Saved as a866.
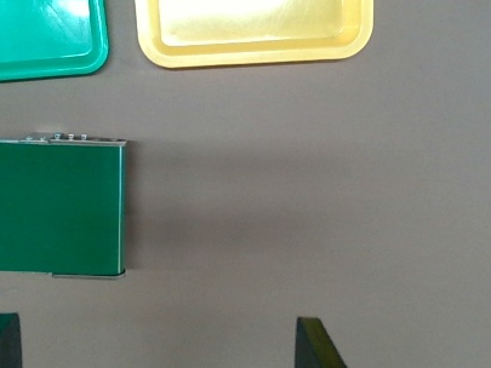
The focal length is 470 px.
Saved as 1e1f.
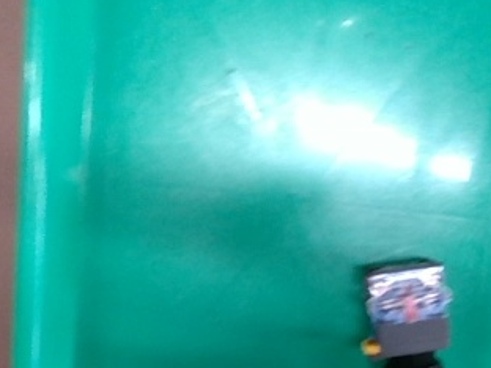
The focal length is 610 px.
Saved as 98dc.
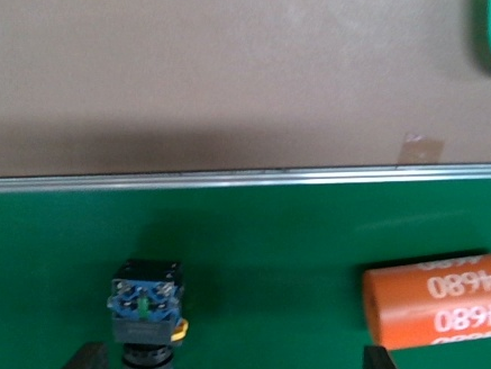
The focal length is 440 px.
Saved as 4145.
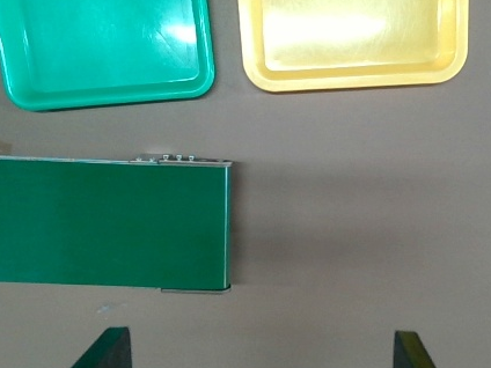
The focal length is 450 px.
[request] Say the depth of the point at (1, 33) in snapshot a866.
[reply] 51.0 centimetres.
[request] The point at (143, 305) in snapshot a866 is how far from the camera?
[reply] 61.0 centimetres.
